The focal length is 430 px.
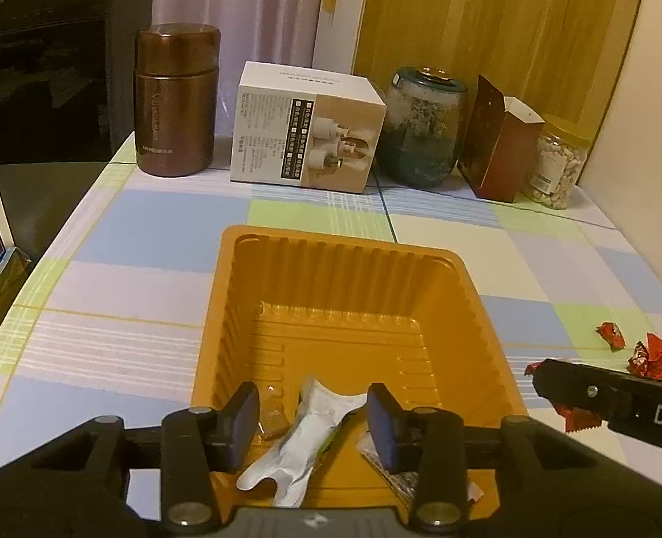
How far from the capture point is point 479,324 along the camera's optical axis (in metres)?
0.32

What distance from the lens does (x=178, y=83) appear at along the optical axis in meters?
0.47

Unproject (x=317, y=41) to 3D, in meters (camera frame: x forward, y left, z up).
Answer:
(1.207, 0.035, 0.719)

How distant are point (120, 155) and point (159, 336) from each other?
0.36 meters

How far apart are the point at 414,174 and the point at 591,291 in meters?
0.30

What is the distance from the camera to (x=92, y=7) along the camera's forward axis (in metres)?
0.53

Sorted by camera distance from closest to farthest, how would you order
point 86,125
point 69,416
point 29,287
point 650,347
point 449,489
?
point 449,489, point 69,416, point 29,287, point 650,347, point 86,125

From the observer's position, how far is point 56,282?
1.151 feet

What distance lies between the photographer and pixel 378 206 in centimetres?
55.9

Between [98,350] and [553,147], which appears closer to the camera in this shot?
[98,350]

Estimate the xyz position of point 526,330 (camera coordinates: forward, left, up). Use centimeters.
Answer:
(41.1, -20.5, -6.2)

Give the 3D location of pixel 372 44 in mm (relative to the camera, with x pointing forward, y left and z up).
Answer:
(589, -66, 347)

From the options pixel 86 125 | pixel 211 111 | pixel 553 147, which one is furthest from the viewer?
pixel 86 125

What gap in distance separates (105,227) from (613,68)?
0.88 meters

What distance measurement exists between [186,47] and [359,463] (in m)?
0.48

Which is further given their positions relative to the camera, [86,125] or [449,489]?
[86,125]

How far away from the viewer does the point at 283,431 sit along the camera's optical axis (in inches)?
10.56

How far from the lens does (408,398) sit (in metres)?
0.33

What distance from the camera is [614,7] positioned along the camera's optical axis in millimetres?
534

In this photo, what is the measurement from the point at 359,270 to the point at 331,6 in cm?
77.4

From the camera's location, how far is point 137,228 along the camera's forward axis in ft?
1.43

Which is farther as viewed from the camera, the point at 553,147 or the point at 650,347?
the point at 553,147

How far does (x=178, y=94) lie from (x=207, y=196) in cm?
13.8
